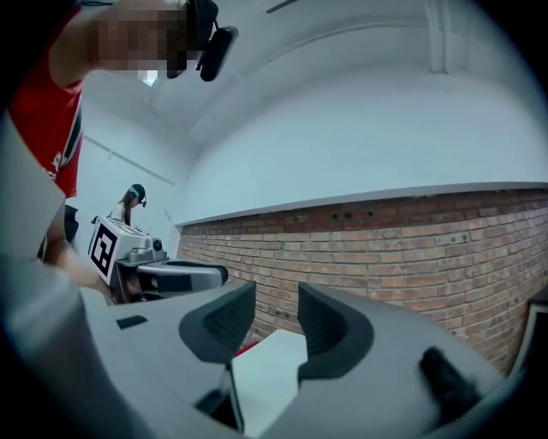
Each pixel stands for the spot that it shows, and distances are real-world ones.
Distance (the point at (289, 177), the point at (237, 225)): 0.65 meters
the point at (187, 149) vs the point at (237, 225) nearer: The point at (237, 225)
the point at (289, 177) camera distance: 0.81 meters
the point at (365, 221) camera range: 0.61 meters
Euclidean distance the point at (164, 178) to the point at (365, 221): 2.85 meters
